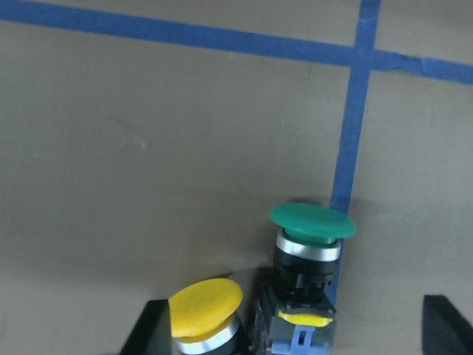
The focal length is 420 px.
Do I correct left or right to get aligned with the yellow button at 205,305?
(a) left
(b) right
a

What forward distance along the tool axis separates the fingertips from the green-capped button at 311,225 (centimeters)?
2.2 cm

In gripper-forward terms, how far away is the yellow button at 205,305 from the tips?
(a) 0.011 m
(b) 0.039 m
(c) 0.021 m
c

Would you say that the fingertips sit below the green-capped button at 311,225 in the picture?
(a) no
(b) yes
b

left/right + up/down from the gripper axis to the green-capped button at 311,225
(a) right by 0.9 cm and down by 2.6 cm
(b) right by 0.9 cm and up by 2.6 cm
b

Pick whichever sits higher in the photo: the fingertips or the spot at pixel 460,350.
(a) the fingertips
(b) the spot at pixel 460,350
a

